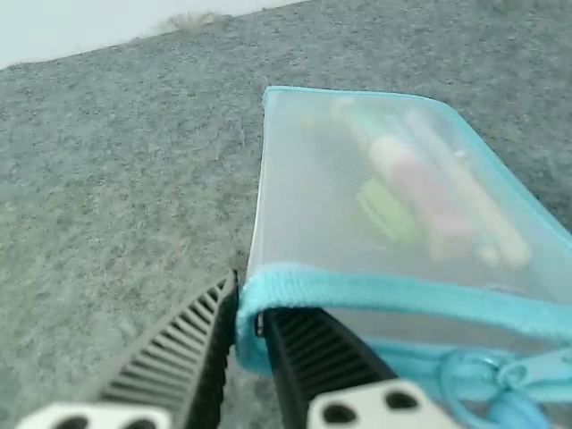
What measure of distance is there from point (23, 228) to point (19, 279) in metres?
0.03

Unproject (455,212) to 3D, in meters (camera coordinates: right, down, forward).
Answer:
(0.077, 0.000, 0.181)

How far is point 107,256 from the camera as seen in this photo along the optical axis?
8.29 inches

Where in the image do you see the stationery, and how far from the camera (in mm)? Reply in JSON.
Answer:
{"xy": [420, 196], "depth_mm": 187}

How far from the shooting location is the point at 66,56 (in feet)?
1.12

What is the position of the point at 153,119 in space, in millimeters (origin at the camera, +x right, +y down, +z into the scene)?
(-86, -61, 266)

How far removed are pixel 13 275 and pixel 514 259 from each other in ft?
0.79

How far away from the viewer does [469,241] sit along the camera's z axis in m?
0.17

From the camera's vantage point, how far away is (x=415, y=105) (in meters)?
0.23

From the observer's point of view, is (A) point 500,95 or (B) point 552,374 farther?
(A) point 500,95

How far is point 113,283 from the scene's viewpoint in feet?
0.66

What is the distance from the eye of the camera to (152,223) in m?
0.22

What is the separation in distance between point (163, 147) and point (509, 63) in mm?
219

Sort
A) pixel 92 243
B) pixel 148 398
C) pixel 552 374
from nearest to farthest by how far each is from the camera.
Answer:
1. pixel 148 398
2. pixel 552 374
3. pixel 92 243

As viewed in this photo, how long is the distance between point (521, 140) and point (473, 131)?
2.5 cm

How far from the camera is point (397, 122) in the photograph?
21.6 cm

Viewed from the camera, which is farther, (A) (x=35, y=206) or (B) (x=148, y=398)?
(A) (x=35, y=206)

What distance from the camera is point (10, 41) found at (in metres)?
0.33
